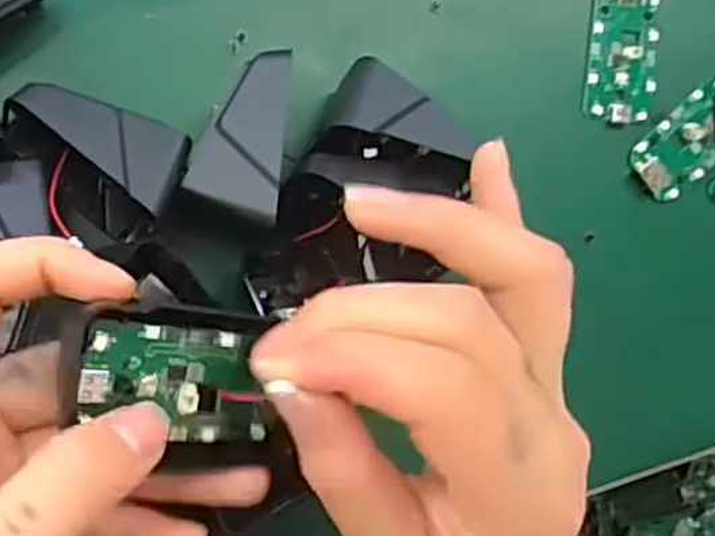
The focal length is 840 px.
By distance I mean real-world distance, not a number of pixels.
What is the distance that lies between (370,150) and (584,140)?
11.5cm

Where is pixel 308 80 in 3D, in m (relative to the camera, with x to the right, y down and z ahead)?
(-0.023, -0.075, 0.351)

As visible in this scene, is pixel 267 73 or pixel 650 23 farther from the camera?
pixel 650 23

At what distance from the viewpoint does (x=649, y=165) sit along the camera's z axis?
1.317ft

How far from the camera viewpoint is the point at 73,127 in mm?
285

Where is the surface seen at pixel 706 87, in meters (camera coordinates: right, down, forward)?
(0.149, -0.078, 0.419)

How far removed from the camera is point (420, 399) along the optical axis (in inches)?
7.35

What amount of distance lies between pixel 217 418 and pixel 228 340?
0.022 m

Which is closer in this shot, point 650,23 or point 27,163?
point 27,163

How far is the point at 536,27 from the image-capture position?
397 mm

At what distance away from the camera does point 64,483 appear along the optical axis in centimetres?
17.3

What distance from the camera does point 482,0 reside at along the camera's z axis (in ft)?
1.278

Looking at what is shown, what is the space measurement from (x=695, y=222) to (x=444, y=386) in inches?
10.61

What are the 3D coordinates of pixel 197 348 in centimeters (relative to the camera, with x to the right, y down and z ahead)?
(-4.2, 2.1, 21.0)

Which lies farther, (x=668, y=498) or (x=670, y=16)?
(x=668, y=498)

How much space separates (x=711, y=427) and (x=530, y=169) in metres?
0.147

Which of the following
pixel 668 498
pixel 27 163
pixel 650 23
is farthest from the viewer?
pixel 668 498

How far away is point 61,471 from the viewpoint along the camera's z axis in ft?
0.570

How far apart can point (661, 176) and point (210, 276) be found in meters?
0.209

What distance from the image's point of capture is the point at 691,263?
1.383 feet

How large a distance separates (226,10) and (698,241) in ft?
0.775

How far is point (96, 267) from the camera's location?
0.201 meters

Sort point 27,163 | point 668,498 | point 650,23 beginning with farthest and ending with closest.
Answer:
point 668,498
point 650,23
point 27,163
